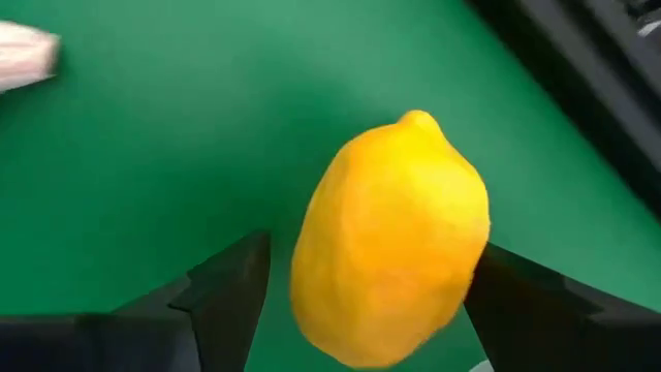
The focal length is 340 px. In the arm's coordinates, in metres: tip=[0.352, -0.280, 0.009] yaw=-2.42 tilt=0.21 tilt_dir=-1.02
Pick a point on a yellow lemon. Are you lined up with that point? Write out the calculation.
Yellow lemon: at (392, 227)
Going straight down, the gripper lands at: (362, 244)
Offset right in the image ≈ 0.003 m
Offset up in the image ≈ 0.014 m
Image right, in the arm's axes = (cos(yaw), sin(yaw)) = (cos(-2.42), sin(-2.42)) = (-0.751, -0.661)
Image up, in the arm's axes = (-sin(yaw), cos(yaw)) = (0.661, -0.751)
Move = offset right × image right + offset up × image up = 0.003 × (-0.751, -0.661) + 0.014 × (0.661, -0.751) = (0.007, -0.012) m
Goal = tip + move = (0.352, -0.280) + (0.007, -0.012) = (0.359, -0.292) m
Length of the move = √(0.007² + (-0.012)²) = 0.014 m
Lined up (within 0.02 m)? 0.014 < 0.02, so yes
